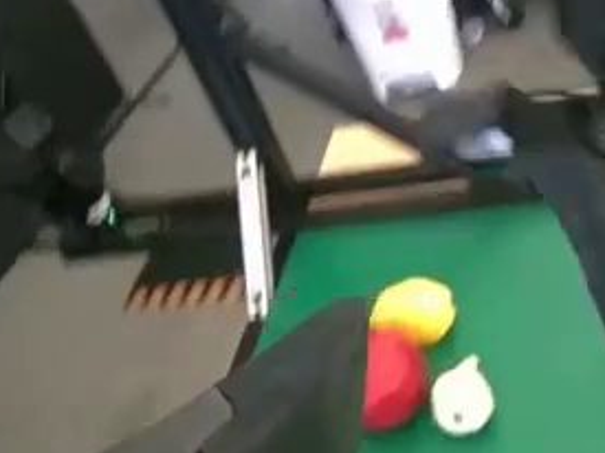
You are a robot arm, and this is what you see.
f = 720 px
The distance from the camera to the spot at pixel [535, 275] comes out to 58.3 centimetres.
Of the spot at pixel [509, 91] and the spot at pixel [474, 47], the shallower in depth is the spot at pixel [509, 91].
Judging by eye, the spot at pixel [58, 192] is 80.6 centimetres from the camera.
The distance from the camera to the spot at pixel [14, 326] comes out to 235.5 centimetres.
